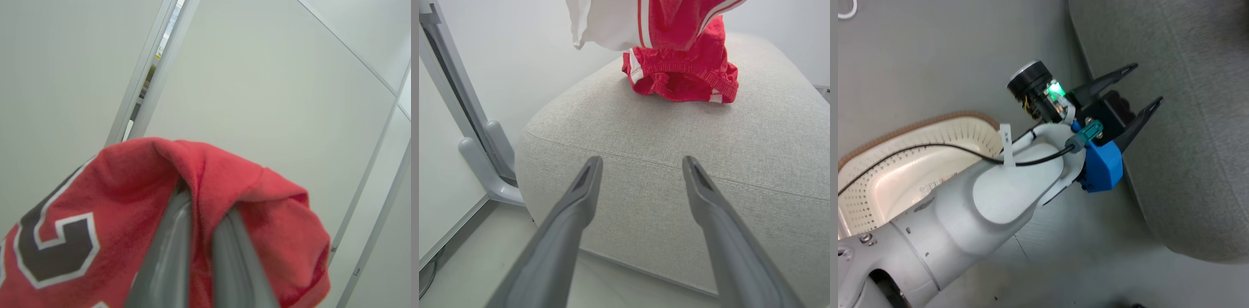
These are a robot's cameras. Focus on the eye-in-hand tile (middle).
What distance is the seat at (718,141) from the camera at (metres)?
Answer: 0.252
Can you tell how far point (778,70) is from the camera (metres)?
Answer: 0.417
In this picture, how far from the camera is point (622,281) (metres)?
Answer: 0.463
Which of point (743,198) and point (633,194) is at the front, depth-wise?
Answer: point (743,198)
Looking at this photo, what's the depth of point (826,143) (metres)?
Answer: 0.233
For this image, is the camera closer to point (779,105) or not, when compared with point (552,222)?
Answer: No.
how far away is point (779,105) from the seat at (718,141)
In metres, please.
Answer: 0.142
